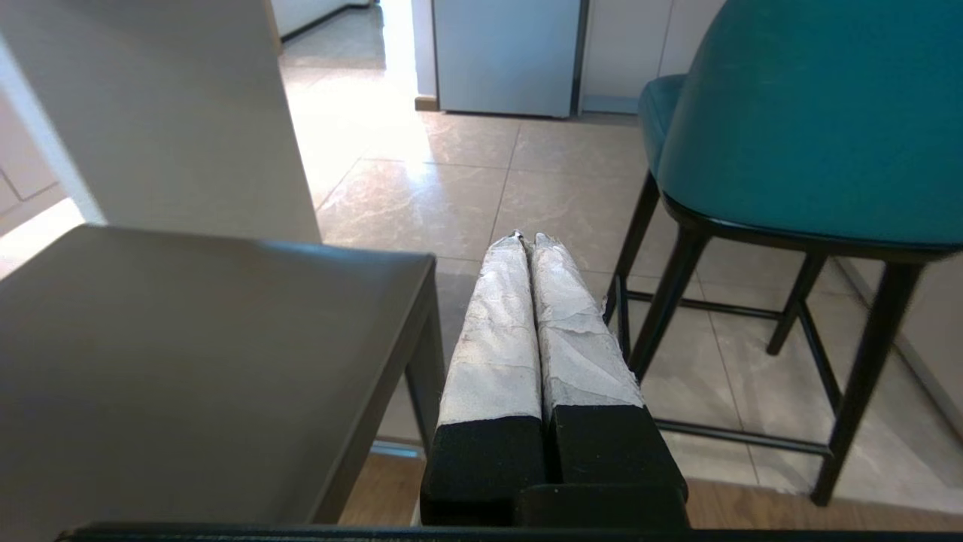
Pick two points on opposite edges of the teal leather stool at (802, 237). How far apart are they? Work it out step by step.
True size ≈ 47.7 cm
Edge pixels: (635, 210), (935, 260)
Apparent size = √((935 − 635)² + (260 − 210)²) = 304 px
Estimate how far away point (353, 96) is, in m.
2.532
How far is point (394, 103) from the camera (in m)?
2.459
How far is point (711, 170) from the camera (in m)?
0.555
